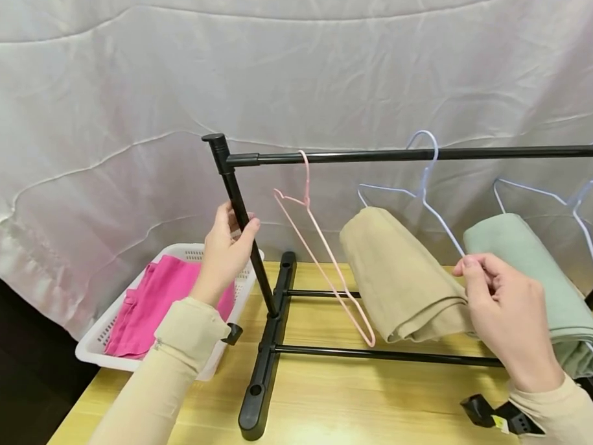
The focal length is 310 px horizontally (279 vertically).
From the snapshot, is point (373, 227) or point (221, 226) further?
point (373, 227)

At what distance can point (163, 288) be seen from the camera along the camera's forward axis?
68.8cm

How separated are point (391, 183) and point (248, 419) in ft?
1.786

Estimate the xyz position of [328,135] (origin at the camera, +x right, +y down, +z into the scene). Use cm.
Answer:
(6.1, -18.5, 59.9)

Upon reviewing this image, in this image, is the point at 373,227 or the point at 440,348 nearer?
the point at 373,227

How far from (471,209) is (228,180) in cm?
53.2

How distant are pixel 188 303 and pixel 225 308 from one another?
343 millimetres

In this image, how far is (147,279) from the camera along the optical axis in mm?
677

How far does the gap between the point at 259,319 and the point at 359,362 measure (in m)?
0.239

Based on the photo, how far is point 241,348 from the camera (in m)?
0.631

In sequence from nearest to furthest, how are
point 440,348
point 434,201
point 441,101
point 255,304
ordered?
point 441,101 < point 440,348 < point 434,201 < point 255,304

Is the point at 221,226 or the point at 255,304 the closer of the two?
the point at 221,226

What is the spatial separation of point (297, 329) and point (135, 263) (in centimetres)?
41.9

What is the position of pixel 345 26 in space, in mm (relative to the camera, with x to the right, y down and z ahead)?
(76, -333, 481)

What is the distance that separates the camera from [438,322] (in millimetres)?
405

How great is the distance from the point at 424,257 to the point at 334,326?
0.317m

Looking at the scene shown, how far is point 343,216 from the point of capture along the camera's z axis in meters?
0.744

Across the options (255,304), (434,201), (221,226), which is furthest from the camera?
(255,304)

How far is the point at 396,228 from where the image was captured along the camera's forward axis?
51.9 centimetres

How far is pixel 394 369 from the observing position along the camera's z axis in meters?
0.577

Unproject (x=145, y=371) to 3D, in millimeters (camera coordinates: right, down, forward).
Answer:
(-173, 188, 352)

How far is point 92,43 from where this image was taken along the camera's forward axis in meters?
0.511

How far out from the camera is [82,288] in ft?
1.857
